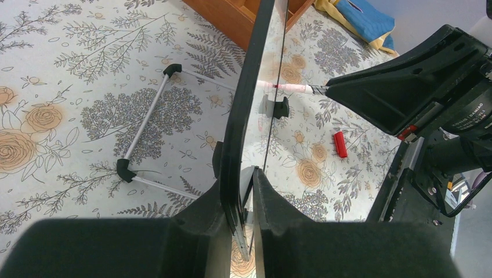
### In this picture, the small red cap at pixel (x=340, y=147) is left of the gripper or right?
right

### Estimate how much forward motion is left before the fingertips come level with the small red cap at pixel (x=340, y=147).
157mm

